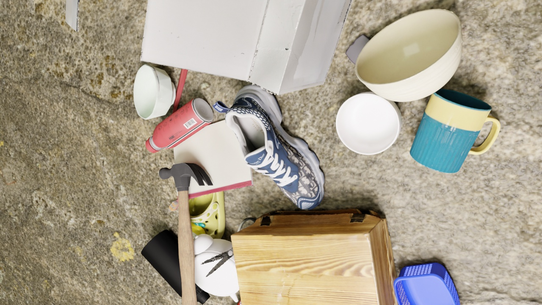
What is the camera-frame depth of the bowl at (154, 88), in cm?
85.0
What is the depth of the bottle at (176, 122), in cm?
85.2
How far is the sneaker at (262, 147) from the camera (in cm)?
72.0
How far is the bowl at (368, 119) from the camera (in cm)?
65.4
